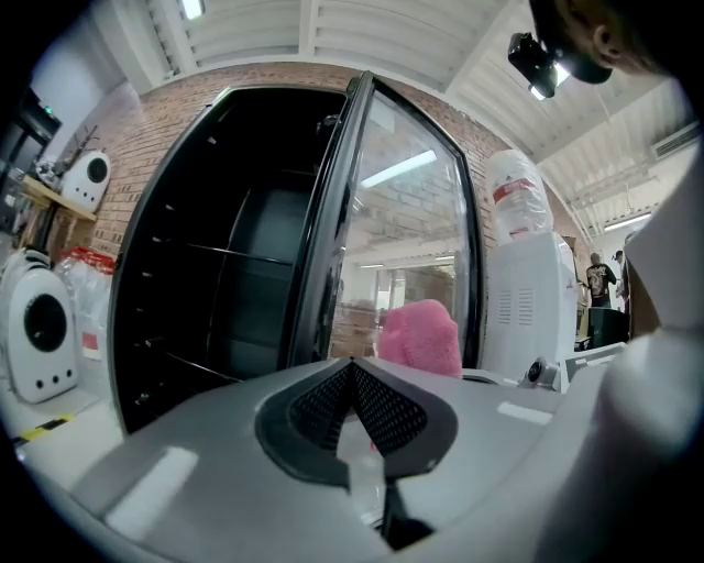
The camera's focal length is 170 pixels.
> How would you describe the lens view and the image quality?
Wide fisheye view with dark corners, brightly lit and slightly soft.
> whats closer to the camera the point at 453,307 or the point at 355,363
Reply in plain English.
The point at 355,363, by the look of it.
> How far does the camera sit from the cloth near 418,339? Reply in plain English.
About 13.5 cm from the camera.
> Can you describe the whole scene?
A gripper is in front of a tall black cabinet whose glass door is open, with something pink and fluffy near the glass. Behind it is a brick wall under a white ribbed ceiling with bright lights. White machines with round black faces stand on the left, and a white unit topped with a plastic-wrapped bottle and some people are on the right.
> Under 20 cm from the camera, the point at 322,194?
Yes.
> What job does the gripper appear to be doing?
It appears to be wiping the glass door of a black cabinet with a pink cloth.
> I'd like the distance from the camera to the point at 447,198. Reply in plain English.
Approximately 32.5 cm.
